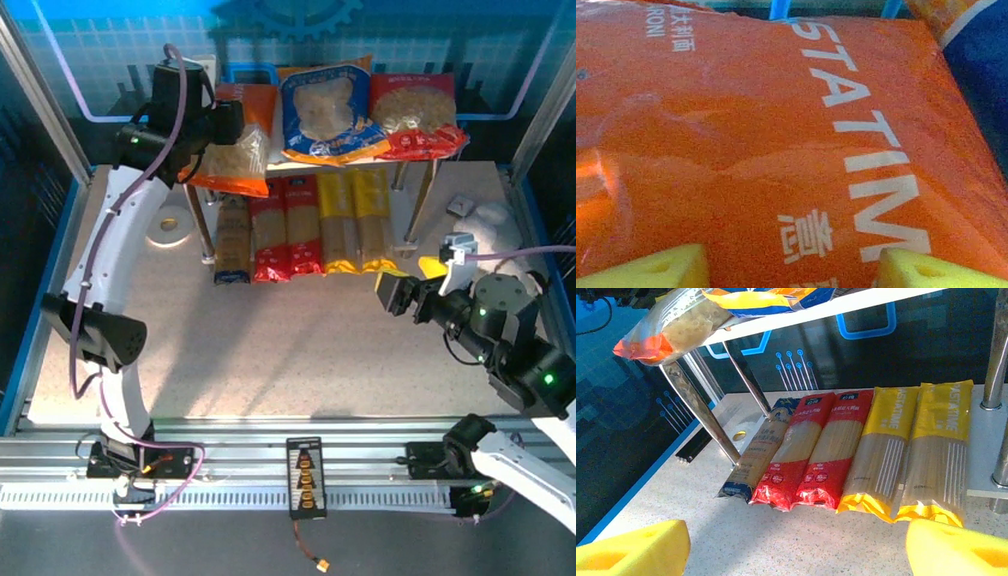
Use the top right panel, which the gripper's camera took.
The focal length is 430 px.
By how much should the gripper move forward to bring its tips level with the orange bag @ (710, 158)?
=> 19 mm or so.
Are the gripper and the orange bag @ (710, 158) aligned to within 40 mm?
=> Yes.
